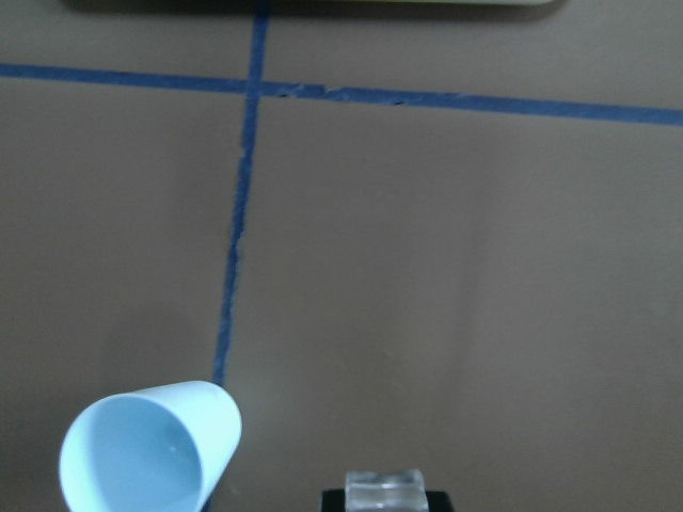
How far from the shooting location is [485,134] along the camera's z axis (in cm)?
30.9

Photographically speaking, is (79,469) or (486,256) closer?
(79,469)

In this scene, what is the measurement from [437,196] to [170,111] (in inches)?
7.45

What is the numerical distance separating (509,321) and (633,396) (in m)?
0.08

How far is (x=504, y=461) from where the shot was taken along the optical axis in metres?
0.30

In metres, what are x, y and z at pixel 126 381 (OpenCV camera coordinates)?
(-0.147, 0.086, 0.335)

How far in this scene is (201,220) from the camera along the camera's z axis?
0.33m

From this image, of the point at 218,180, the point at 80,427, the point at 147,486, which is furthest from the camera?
the point at 218,180

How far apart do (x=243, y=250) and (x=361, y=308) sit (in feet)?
0.28

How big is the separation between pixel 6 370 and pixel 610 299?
15.92 inches

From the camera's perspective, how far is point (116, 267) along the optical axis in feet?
1.11

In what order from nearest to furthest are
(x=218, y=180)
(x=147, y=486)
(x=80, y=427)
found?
1. (x=80, y=427)
2. (x=147, y=486)
3. (x=218, y=180)

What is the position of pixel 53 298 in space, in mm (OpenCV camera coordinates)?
(-201, 31, 343)

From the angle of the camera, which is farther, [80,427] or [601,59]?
[601,59]

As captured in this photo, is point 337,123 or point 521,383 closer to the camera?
point 521,383

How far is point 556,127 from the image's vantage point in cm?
30.4

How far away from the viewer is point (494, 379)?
11.94 inches

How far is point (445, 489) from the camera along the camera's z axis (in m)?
0.30

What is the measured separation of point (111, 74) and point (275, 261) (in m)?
0.18

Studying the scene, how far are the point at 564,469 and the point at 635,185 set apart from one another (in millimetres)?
177

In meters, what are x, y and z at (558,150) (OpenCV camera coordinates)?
(0.133, -0.064, 0.303)

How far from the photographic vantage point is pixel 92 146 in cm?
34.3

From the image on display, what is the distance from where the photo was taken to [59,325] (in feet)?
1.12
